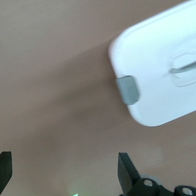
How far off are the gripper fingertips from the lid located at 178,68 (mm)? Tell me briefly.
Answer:
My estimate: 336 mm.
